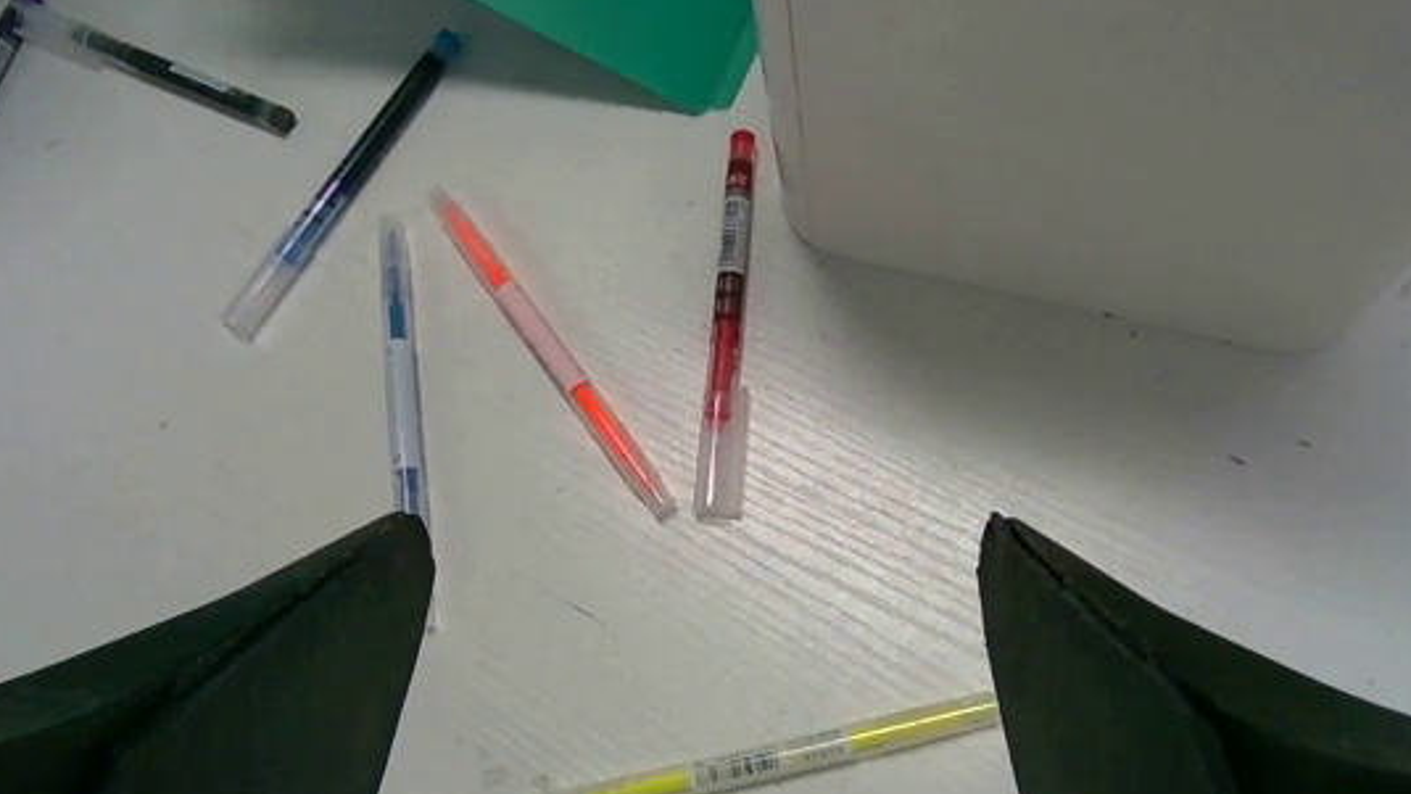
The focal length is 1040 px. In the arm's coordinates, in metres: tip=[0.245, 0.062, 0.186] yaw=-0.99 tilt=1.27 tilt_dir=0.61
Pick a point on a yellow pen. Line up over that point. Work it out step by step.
Yellow pen: pixel (866, 739)
Going straight down, the gripper lands at: (783, 699)
Gap right in the picture ≈ 0.025 m
Gap up in the picture ≈ -0.011 m
Picture right, in the arm's axes = (cos(yaw), sin(yaw)) = (cos(-0.99), sin(-0.99)) = (0.549, -0.836)
Picture up, in the arm's axes = (-sin(yaw), cos(yaw)) = (0.836, 0.549)
Move = gap right × picture right + gap up × picture up = 0.025 × (0.549, -0.836) + (-0.011) × (0.836, 0.549) = (0.005, -0.027) m
Target = tip + move = (0.245, 0.062) + (0.005, -0.027) = (0.250, 0.035) m
Length of the move = √(0.005² + (-0.027)²) = 0.027 m
Lined up before moving (within 0.02 m)? 0.027 ≥ 0.02, so no
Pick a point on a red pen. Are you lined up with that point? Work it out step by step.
Red pen: pixel (721, 478)
Going straight down, the gripper lands at: (783, 699)
Gap right in the picture ≈ -0.019 m
Gap up in the picture ≈ 0.070 m
Picture right, in the arm's axes = (cos(yaw), sin(yaw)) = (cos(-0.99), sin(-0.99)) = (0.549, -0.836)
Picture up, in the arm's axes = (-sin(yaw), cos(yaw)) = (0.836, 0.549)
Move = gap right × picture right + gap up × picture up = -0.019 × (0.549, -0.836) + 0.070 × (0.836, 0.549) = (0.048, 0.054) m
Target = tip + move = (0.245, 0.062) + (0.048, 0.054) = (0.293, 0.116) m
Length of the move = √(0.048² + 0.054²) = 0.072 m
Lined up (within 0.02 m)? 0.072 ≥ 0.02, so no
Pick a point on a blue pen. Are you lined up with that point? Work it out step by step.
Blue pen: pixel (275, 278)
Going straight down, the gripper lands at: (783, 699)
Gap right in the picture ≈ -0.187 m
Gap up in the picture ≈ 0.153 m
Picture right, in the arm's axes = (cos(yaw), sin(yaw)) = (cos(-0.99), sin(-0.99)) = (0.549, -0.836)
Picture up, in the arm's axes = (-sin(yaw), cos(yaw)) = (0.836, 0.549)
Move = gap right × picture right + gap up × picture up = -0.187 × (0.549, -0.836) + 0.153 × (0.836, 0.549) = (0.025, 0.240) m
Target = tip + move = (0.245, 0.062) + (0.025, 0.240) = (0.270, 0.302) m
Length of the move = √(0.025² + 0.240²) = 0.241 m
Lined up (within 0.02 m)? 0.241 ≥ 0.02, so no
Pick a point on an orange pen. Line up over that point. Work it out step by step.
Orange pen: pixel (468, 238)
Going straight down, the gripper lands at: (783, 699)
Gap right in the picture ≈ -0.112 m
Gap up in the picture ≈ 0.162 m
Picture right, in the arm's axes = (cos(yaw), sin(yaw)) = (cos(-0.99), sin(-0.99)) = (0.549, -0.836)
Picture up, in the arm's axes = (-sin(yaw), cos(yaw)) = (0.836, 0.549)
Move = gap right × picture right + gap up × picture up = -0.112 × (0.549, -0.836) + 0.162 × (0.836, 0.549) = (0.074, 0.183) m
Target = tip + move = (0.245, 0.062) + (0.074, 0.183) = (0.319, 0.245) m
Length of the move = √(0.074² + 0.183²) = 0.197 m
Lined up before moving (within 0.02 m)? 0.197 ≥ 0.02, so no
